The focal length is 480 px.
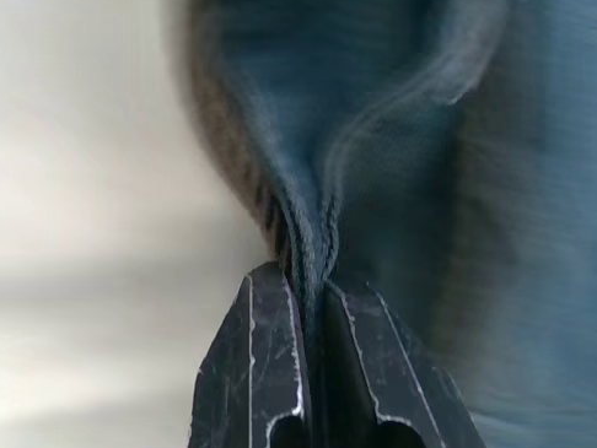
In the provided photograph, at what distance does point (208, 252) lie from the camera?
10.6cm

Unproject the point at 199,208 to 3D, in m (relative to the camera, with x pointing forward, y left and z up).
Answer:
(0.103, 0.021, 0.003)

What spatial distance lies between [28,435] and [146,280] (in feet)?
0.142

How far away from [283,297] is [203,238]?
0.038m

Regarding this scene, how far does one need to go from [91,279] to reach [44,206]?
0.059ft

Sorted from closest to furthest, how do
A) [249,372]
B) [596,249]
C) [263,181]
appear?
[249,372], [263,181], [596,249]

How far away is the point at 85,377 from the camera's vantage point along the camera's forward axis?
0.341 ft

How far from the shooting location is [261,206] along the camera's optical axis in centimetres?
9.0

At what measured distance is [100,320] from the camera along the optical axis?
0.103m

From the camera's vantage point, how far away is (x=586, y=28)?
12.4cm

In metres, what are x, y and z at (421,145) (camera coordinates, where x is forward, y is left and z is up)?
(0.107, -0.027, 0.017)

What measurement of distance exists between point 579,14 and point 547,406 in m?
0.105

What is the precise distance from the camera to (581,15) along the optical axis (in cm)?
12.2

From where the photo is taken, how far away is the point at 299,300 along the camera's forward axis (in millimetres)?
80

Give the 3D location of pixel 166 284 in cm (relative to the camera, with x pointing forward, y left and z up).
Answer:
(10.5, 2.9, -1.3)

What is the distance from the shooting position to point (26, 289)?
0.099 meters

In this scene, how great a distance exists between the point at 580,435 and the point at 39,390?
148mm

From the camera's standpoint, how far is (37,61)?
0.311 ft

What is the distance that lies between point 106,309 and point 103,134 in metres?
0.038

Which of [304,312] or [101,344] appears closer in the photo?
[304,312]

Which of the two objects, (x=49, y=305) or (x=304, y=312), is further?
(x=49, y=305)

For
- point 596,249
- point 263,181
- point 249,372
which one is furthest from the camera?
point 596,249

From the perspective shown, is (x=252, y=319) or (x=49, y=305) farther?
(x=49, y=305)
